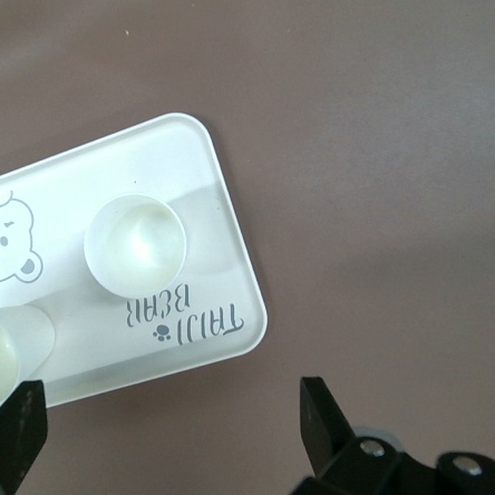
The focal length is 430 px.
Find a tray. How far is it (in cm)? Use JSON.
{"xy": [115, 341], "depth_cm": 40.2}
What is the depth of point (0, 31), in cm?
41.2
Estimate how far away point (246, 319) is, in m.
0.384
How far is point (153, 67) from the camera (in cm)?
39.4
